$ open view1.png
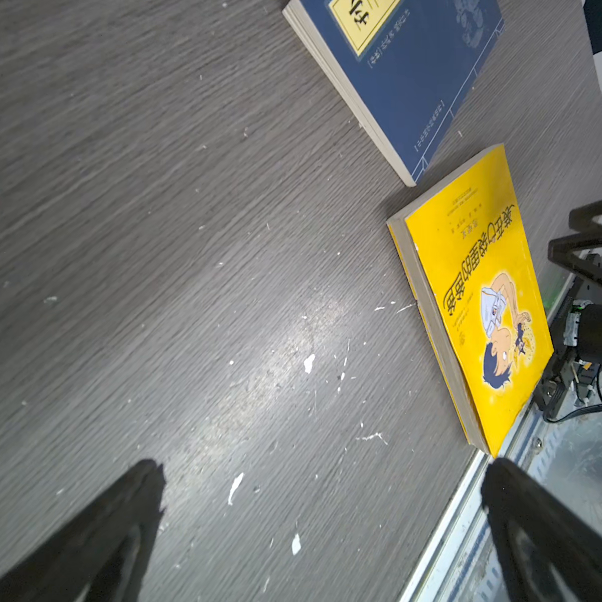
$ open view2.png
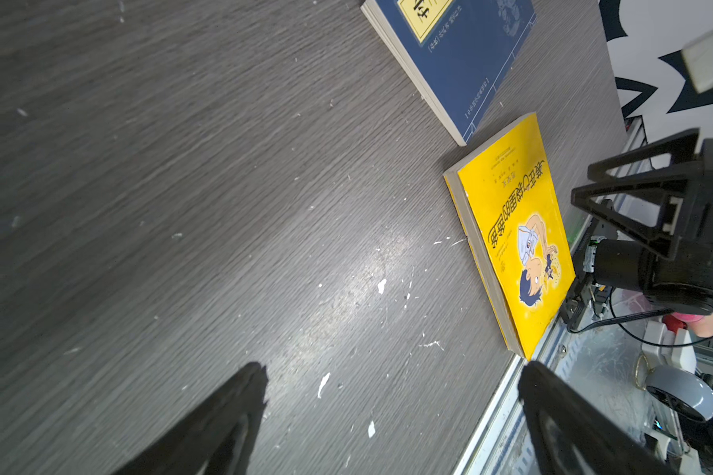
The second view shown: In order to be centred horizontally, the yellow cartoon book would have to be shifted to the left.
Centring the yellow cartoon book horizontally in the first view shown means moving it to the left.
